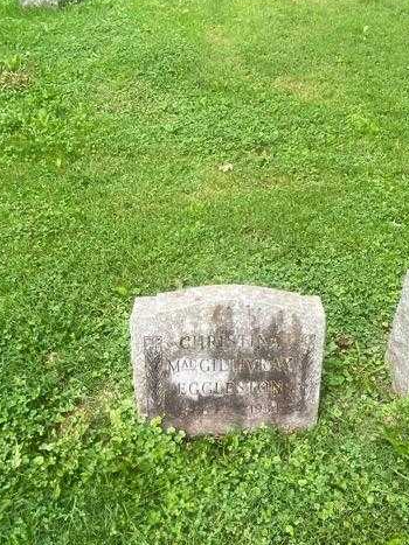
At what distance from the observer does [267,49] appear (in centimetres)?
894

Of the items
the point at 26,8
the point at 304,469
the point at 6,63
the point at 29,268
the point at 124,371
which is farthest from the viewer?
the point at 26,8

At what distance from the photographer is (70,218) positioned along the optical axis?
5.52 m

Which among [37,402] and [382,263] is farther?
[382,263]

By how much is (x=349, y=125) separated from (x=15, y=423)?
489 centimetres

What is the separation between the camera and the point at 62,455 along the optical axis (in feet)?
11.2

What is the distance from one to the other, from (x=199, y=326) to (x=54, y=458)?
1.05m

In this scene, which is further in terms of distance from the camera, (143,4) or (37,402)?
(143,4)

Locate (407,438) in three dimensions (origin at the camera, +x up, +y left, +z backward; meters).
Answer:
(-0.91, -1.11, -3.38)

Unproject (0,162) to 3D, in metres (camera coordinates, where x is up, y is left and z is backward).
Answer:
(1.01, 1.92, -6.45)

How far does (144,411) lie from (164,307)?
647mm

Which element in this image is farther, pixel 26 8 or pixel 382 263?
pixel 26 8

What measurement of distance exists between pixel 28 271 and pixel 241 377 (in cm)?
213

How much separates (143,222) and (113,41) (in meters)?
4.70

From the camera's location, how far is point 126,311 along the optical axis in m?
4.47

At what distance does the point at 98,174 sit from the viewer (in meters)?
6.23

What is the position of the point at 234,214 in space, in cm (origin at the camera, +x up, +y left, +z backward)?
(47, -26, -550)

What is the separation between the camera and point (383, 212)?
5476 mm

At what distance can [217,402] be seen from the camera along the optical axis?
349 cm

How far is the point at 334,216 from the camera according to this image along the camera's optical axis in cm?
546

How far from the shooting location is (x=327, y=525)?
2.96 metres

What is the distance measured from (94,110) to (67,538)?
17.8 ft

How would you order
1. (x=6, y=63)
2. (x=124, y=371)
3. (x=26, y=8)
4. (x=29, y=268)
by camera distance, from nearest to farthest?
(x=124, y=371) < (x=29, y=268) < (x=6, y=63) < (x=26, y=8)
